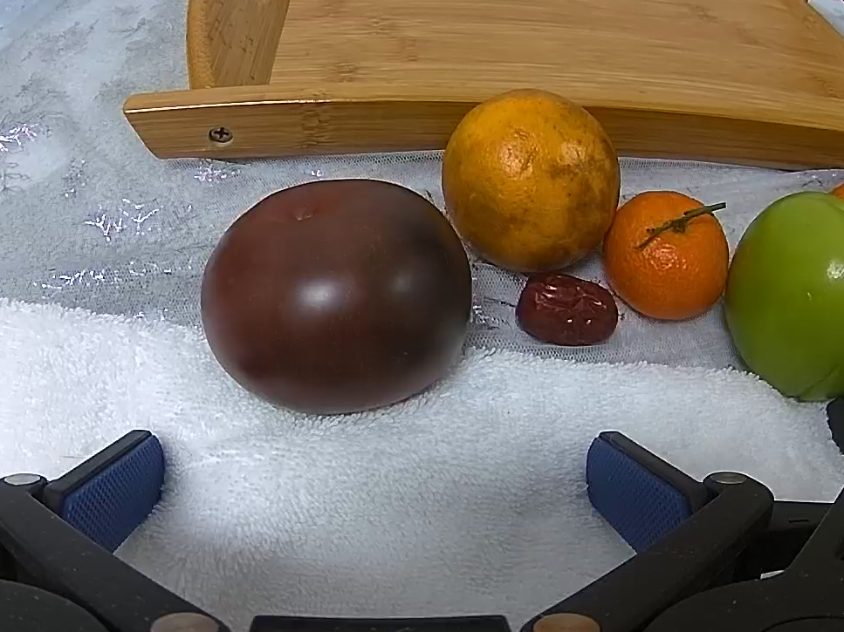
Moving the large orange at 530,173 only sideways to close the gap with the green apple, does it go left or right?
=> right
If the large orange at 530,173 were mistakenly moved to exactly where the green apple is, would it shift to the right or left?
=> right
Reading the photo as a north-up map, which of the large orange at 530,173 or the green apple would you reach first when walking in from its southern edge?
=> the green apple
